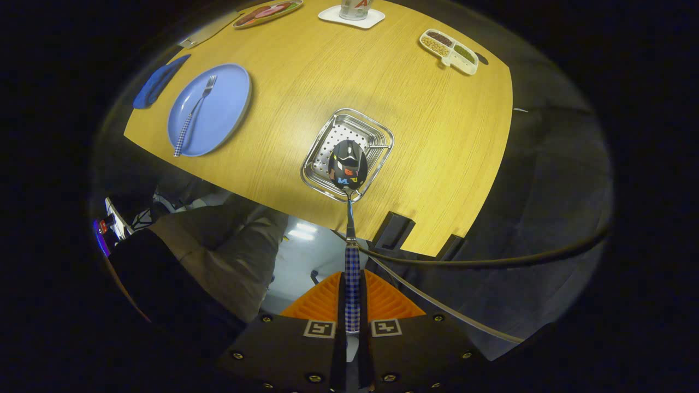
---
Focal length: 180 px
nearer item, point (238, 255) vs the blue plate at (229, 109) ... the blue plate at (229, 109)
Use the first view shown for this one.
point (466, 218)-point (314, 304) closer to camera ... point (314, 304)
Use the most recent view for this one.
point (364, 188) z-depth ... 11.4 inches
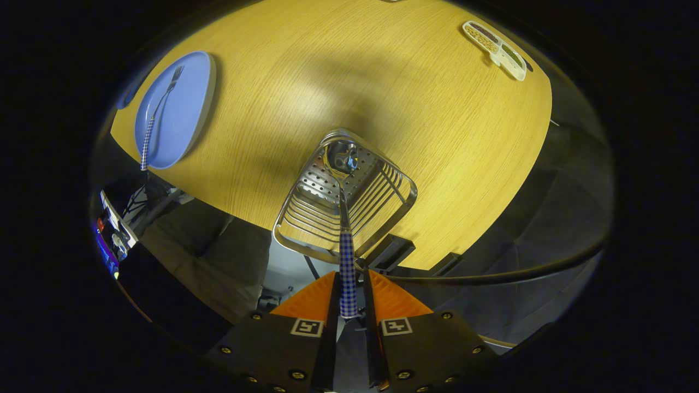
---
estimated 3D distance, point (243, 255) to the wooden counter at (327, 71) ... 17.6 inches
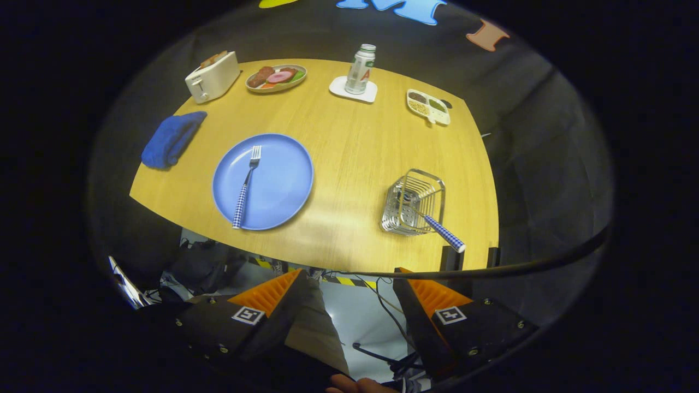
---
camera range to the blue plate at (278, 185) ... 12.0 inches
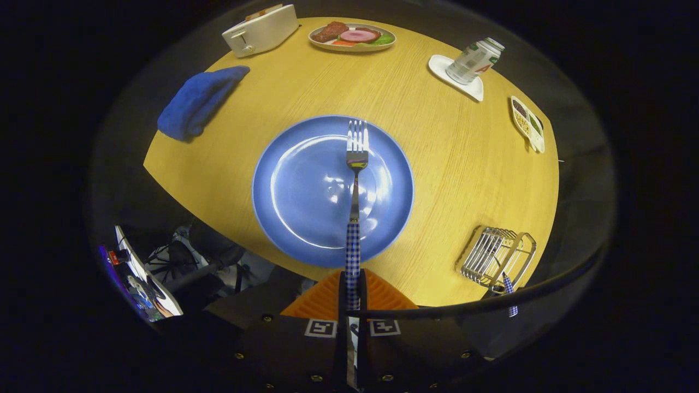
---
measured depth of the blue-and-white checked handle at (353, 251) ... 5.4 inches
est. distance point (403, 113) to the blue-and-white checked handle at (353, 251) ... 9.5 inches
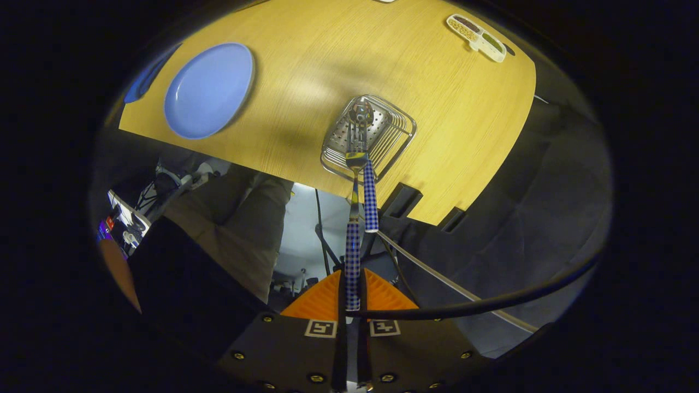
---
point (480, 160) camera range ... 12.1 inches
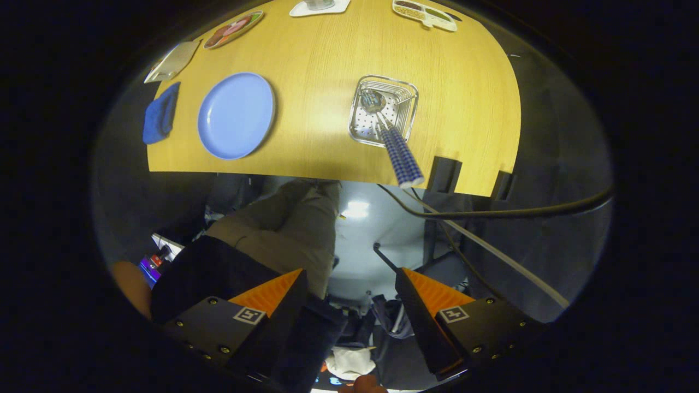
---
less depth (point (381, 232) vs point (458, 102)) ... point (458, 102)
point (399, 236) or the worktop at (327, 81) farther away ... point (399, 236)
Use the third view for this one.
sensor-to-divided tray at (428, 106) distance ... 17.8 inches
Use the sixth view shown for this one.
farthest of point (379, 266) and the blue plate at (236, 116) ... point (379, 266)
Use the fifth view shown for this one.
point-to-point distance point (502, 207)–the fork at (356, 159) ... 29.8 inches
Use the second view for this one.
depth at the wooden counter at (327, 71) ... 5.3 inches
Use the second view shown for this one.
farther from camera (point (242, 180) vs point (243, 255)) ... point (243, 255)
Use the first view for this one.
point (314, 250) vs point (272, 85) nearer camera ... point (272, 85)
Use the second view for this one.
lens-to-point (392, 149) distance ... 7.7 inches
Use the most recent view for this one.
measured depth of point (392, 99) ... 9.8 inches
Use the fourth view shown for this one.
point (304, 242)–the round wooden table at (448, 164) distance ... 9.7 inches
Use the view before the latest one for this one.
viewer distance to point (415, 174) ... 12.5 inches
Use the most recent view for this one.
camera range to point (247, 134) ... 11.0 inches
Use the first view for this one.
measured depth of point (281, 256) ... 44.3 inches
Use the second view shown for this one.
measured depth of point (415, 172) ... 8.5 inches
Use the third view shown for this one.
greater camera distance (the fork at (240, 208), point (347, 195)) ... point (347, 195)
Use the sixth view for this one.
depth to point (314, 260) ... 13.7 inches
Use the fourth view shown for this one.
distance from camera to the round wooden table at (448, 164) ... 9.6 inches
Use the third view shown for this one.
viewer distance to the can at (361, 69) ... 12.6 inches
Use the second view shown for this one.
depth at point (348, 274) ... 4.9 inches
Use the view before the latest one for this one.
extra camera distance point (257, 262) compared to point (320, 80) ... 5.1 inches
